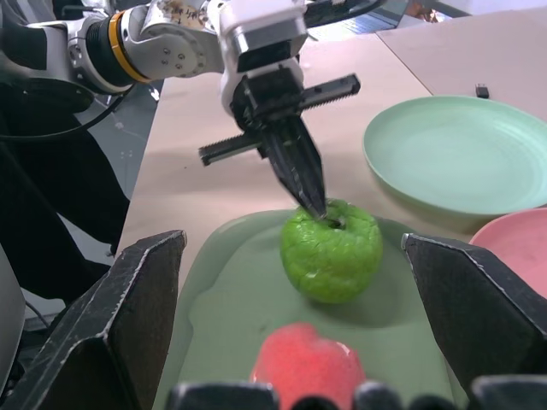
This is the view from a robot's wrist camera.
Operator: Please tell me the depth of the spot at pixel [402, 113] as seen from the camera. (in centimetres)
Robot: 40.9cm.
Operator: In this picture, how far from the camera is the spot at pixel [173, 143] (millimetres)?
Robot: 438mm.
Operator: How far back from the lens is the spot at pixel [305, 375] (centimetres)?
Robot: 16.7cm.
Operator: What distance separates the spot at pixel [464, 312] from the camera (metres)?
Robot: 0.073m.
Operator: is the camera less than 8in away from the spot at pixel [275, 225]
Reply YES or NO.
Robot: NO.
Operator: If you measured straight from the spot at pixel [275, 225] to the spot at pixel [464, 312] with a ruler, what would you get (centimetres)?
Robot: 24.4cm.
